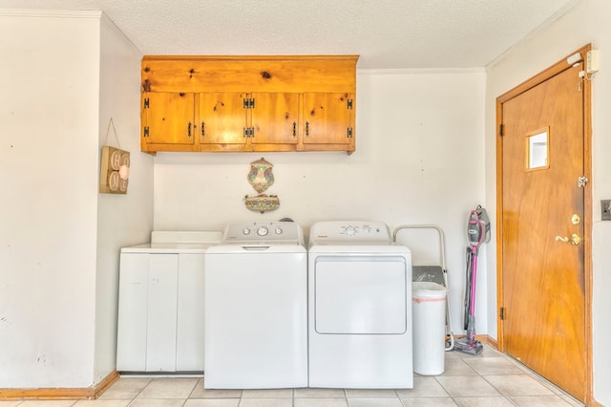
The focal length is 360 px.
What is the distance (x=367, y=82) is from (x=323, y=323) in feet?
7.11

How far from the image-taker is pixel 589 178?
208cm

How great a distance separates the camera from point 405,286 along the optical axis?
2.33 meters

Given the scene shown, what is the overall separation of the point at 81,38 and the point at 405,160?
2634 mm

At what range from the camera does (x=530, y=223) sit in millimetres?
2627

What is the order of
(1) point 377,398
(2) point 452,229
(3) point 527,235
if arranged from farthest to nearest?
(2) point 452,229 → (3) point 527,235 → (1) point 377,398

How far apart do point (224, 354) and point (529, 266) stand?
2.23m

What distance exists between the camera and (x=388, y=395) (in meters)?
2.30

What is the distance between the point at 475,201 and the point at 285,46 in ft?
6.99

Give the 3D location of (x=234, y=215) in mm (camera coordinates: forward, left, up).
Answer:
(3299, 647, -109)

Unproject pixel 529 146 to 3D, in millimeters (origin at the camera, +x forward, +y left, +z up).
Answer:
(2680, -1654, 420)

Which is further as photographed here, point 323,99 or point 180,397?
point 323,99

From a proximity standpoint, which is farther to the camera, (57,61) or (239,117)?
(239,117)

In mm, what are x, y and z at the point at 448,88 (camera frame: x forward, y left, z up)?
(3311, -1303, 1050)

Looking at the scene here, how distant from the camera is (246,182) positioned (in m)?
3.30

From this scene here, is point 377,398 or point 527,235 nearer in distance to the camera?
point 377,398

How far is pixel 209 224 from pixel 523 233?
8.41 feet

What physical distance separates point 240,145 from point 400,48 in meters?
1.50

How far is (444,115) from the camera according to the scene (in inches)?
130

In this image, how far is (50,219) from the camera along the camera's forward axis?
230 cm

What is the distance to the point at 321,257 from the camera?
2369mm

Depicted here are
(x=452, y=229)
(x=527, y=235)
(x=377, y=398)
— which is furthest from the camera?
(x=452, y=229)

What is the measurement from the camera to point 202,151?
3.06 metres
